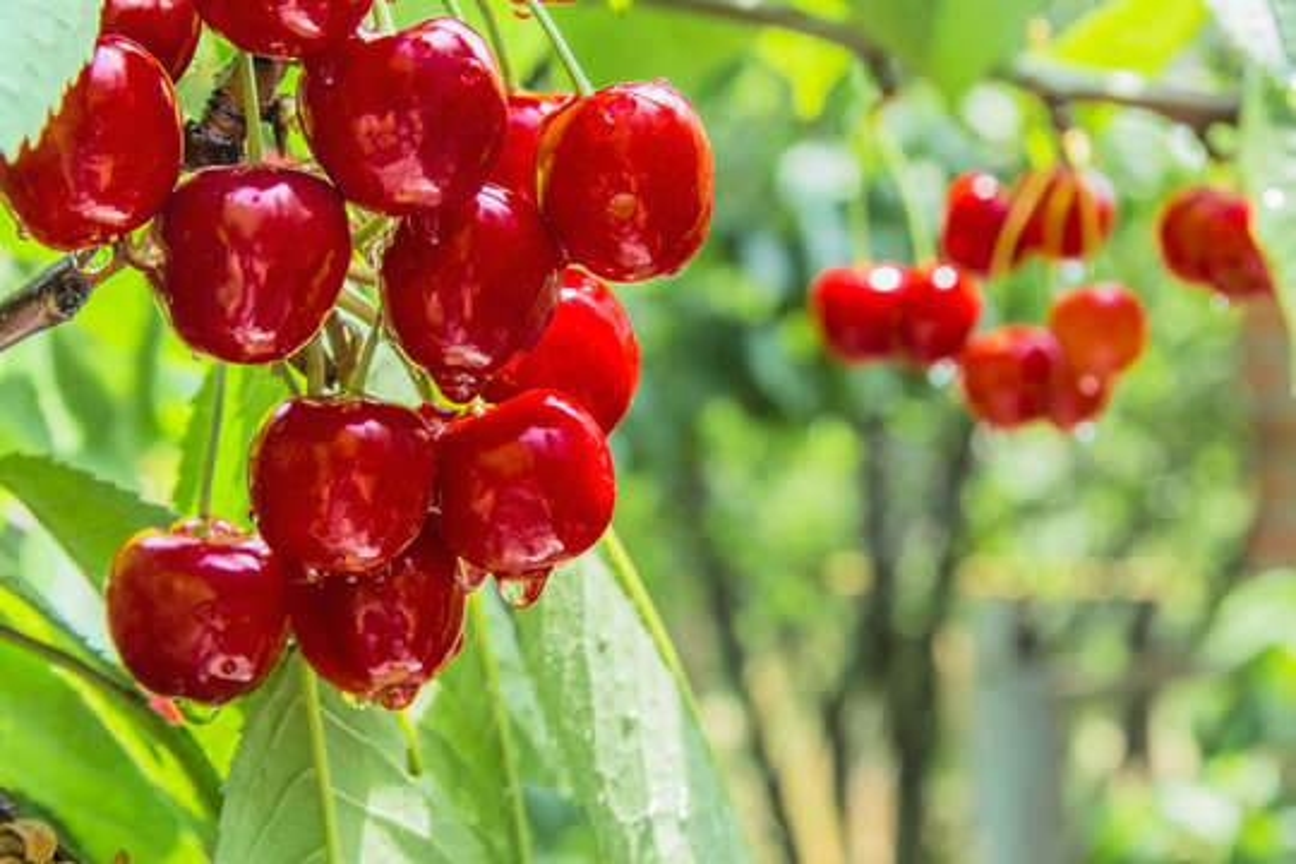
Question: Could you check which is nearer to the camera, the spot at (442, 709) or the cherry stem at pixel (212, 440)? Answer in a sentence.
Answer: Comparing the spot at (442, 709) and the cherry stem at pixel (212, 440), the smaller distance from the camera belongs to the cherry stem at pixel (212, 440).

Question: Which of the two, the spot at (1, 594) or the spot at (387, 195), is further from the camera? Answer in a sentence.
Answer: Between the spot at (387, 195) and the spot at (1, 594), the one that lies farther from the camera is the spot at (1, 594).

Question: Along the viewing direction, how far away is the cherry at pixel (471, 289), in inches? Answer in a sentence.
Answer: The cherry at pixel (471, 289) lies at roughly 11.7 inches from the camera.

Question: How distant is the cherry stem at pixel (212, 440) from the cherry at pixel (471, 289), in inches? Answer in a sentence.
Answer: The estimated distance from the cherry stem at pixel (212, 440) to the cherry at pixel (471, 289) is 2.3 inches.

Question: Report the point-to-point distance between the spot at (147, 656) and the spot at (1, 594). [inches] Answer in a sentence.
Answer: The straight-line distance between the spot at (147, 656) and the spot at (1, 594) is 2.7 inches.

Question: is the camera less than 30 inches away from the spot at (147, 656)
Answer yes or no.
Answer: yes

